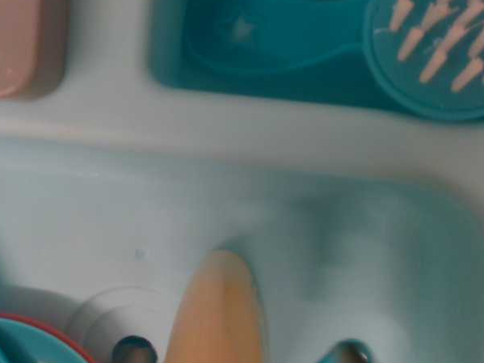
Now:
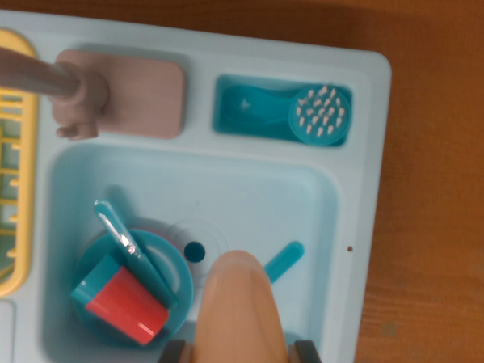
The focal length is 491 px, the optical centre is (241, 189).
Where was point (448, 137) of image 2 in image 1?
out of view
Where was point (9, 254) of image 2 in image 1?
out of view
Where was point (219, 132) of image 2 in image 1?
[169, 83]
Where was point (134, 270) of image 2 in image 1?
out of view
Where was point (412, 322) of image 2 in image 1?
out of view
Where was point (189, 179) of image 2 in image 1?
[120, 204]
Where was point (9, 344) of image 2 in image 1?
out of view
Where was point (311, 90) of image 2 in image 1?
out of view
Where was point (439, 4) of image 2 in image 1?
out of view
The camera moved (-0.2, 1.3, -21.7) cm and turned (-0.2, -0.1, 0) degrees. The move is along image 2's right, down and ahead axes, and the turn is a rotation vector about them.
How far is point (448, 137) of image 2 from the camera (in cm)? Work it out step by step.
In image 1: out of view, so can't triangulate
Depth by eye ≈ 42.8 cm
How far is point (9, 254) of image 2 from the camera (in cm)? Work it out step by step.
In image 1: out of view, so can't triangulate
Depth by eye ≈ 34.3 cm
